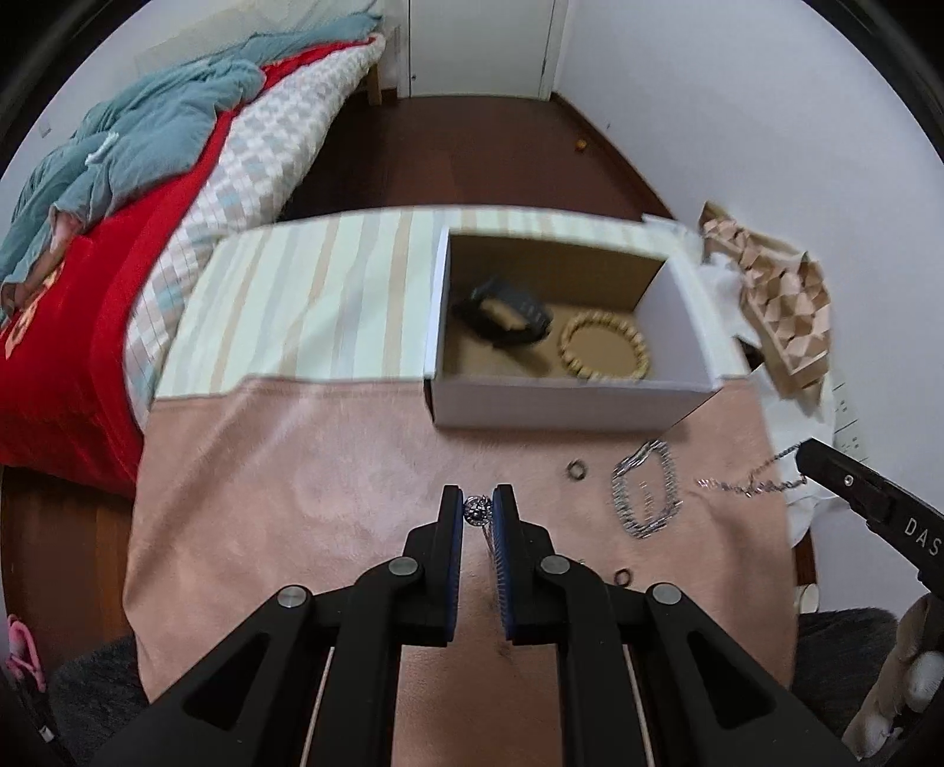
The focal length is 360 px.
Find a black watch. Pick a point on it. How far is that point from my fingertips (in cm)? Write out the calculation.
Where the fingertips would meet: at (473, 495), depth ~ 13.1 cm
Black watch: at (536, 315), depth ~ 22.7 cm
Forward = object depth - fingertip depth = 22.7 - 13.1 = 9.6 cm
Right of the fingertips ~ 4.0 cm
Down from the fingertips ~ -9.0 cm
Total distance = sqrt(forward**2 + right**2 + down**2) = sqrt(9.6**2 + 4.0**2 + (-9.0)**2) = 13.8 cm
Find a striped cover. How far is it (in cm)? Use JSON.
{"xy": [319, 299], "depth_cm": 27.9}
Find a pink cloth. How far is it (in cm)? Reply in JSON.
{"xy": [266, 485], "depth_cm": 21.6}
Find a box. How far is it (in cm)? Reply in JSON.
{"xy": [477, 384], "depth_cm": 18.6}
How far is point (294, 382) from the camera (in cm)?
24.6
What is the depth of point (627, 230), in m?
0.363
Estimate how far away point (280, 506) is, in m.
0.212
